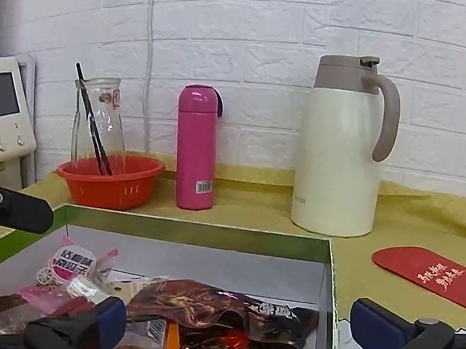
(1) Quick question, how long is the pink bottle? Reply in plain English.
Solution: Estimated 0.198 m.
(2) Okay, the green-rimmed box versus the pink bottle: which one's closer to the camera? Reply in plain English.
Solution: Closer: the green-rimmed box
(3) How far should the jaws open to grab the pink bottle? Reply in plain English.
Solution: I'd say 0.061 m.
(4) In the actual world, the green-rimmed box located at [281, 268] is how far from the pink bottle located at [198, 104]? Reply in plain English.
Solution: Looks like 0.322 m.
